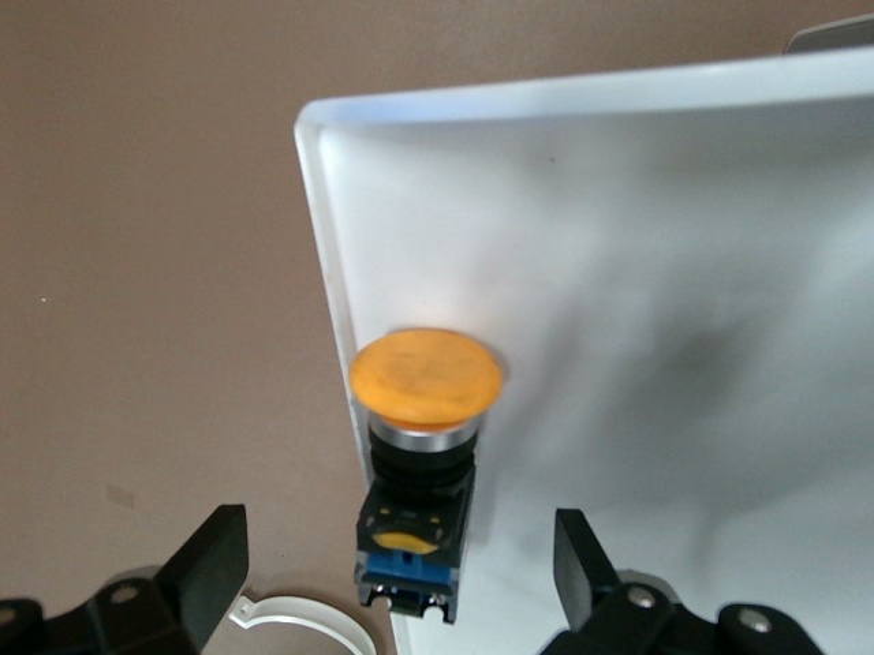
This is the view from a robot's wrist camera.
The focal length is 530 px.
> How long is the orange-yellow cap at pixel column 424, row 378 in actual size?
I'd say 40 mm.
> What's the distance to the orange-yellow cap at pixel column 424, row 378 from the camera position?
Depth: 137 mm.
